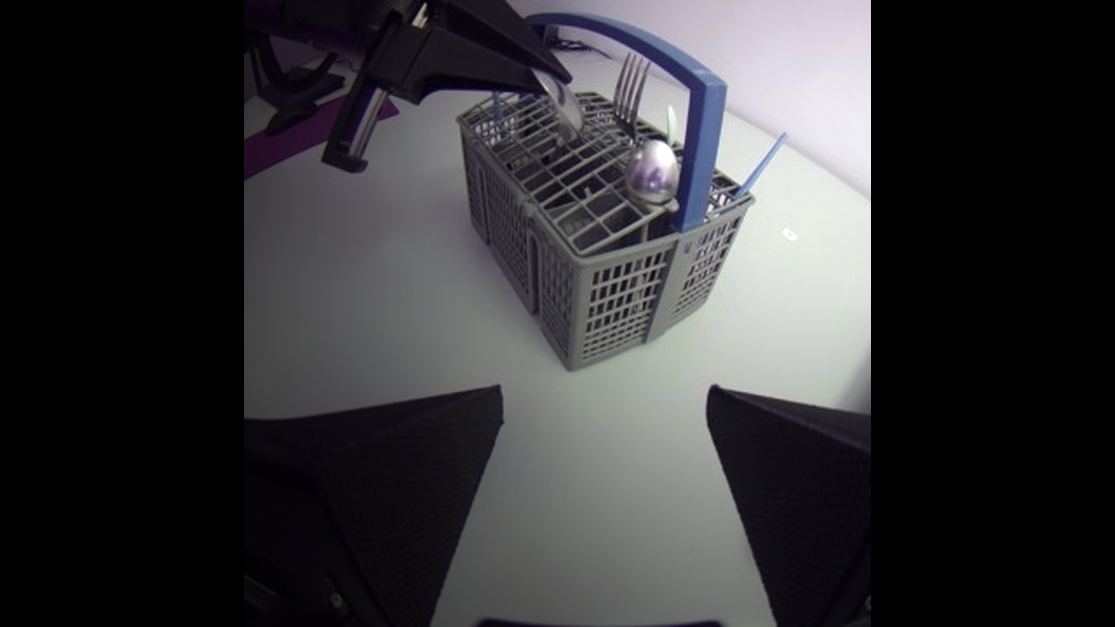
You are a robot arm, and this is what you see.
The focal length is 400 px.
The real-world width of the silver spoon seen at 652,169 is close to 1.1 inches.
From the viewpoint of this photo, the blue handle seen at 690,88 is 6.9 inches away.
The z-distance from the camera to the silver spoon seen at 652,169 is 7.7 inches.
